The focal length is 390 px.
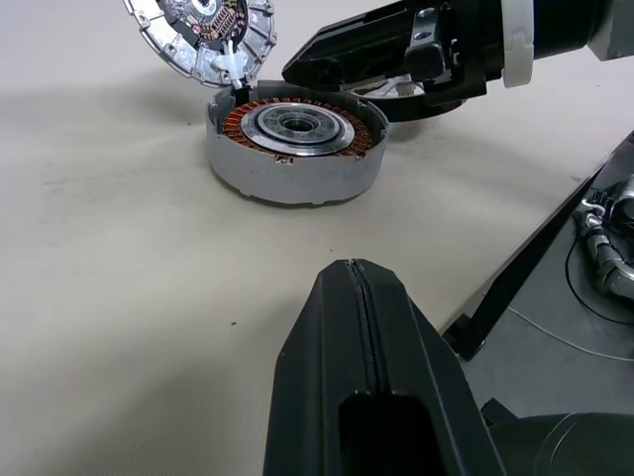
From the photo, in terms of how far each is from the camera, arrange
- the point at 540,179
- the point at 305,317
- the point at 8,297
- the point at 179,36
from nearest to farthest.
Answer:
the point at 305,317 → the point at 8,297 → the point at 179,36 → the point at 540,179

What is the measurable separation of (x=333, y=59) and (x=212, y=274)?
118 millimetres

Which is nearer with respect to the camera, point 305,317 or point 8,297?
point 305,317

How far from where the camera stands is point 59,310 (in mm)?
131

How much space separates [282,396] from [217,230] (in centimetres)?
11.8

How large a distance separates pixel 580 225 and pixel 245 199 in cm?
165.7

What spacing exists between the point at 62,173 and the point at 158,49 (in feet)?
0.248

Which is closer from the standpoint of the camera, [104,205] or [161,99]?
[104,205]

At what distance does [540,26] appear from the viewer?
162 mm

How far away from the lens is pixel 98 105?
0.782 ft

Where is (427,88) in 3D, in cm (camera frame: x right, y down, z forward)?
(5.2, -7.2, 18.3)

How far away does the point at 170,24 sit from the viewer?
19.1cm

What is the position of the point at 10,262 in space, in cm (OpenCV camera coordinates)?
(-11.5, 0.8, 14.3)

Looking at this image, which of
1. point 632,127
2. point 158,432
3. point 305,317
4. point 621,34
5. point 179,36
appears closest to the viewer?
point 305,317

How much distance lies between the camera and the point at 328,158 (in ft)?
0.558

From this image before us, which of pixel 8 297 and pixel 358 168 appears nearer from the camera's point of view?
pixel 8 297

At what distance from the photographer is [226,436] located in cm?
10.8

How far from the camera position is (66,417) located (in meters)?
0.106

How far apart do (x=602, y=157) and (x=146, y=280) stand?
305 millimetres

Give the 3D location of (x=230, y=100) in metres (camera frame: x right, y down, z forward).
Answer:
(-0.048, -0.078, 0.214)

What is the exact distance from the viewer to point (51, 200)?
6.69 inches

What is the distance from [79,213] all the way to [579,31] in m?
0.227

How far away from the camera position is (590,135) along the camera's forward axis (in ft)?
0.980
